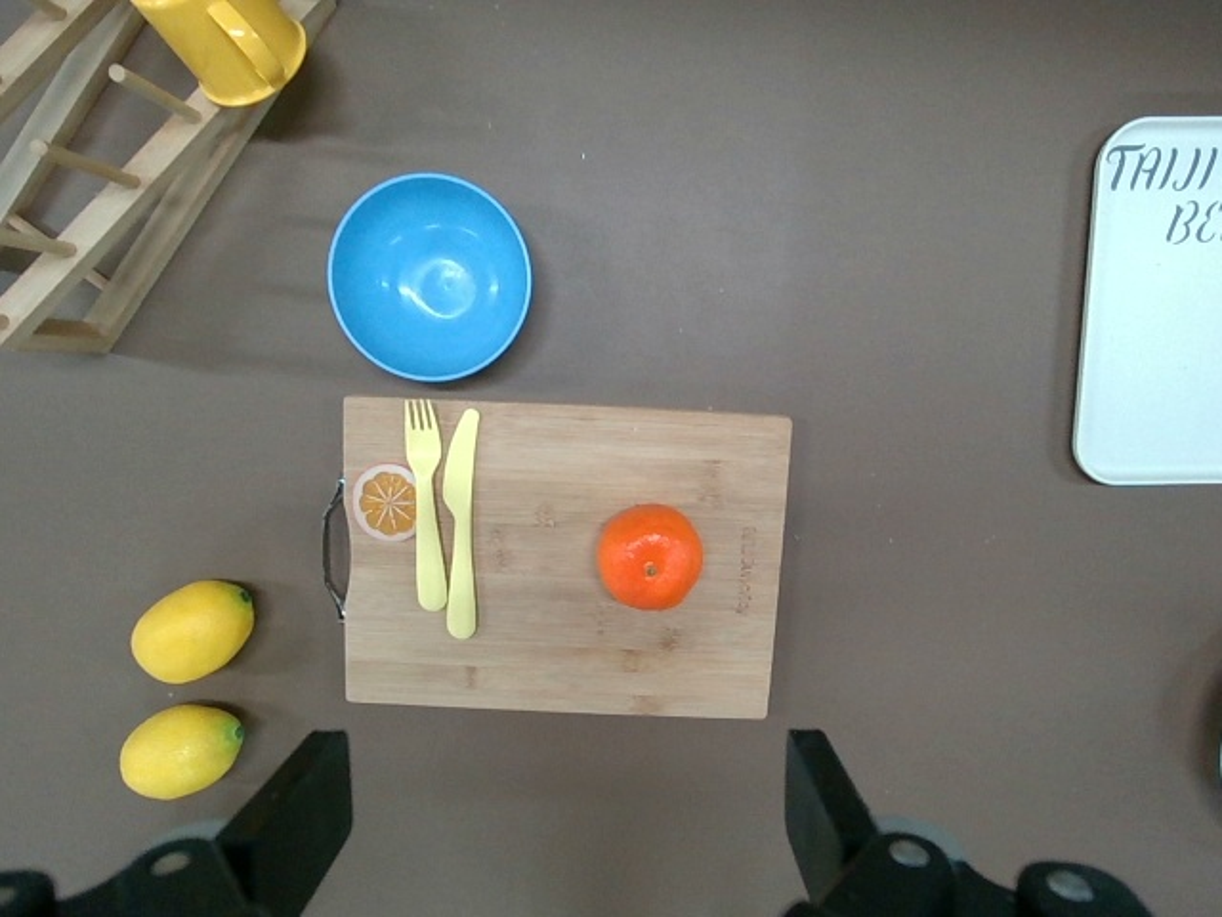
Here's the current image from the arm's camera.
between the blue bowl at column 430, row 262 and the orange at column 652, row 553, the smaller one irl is the orange.
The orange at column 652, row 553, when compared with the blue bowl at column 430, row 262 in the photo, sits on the right.
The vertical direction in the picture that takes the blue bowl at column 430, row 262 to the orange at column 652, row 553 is down.
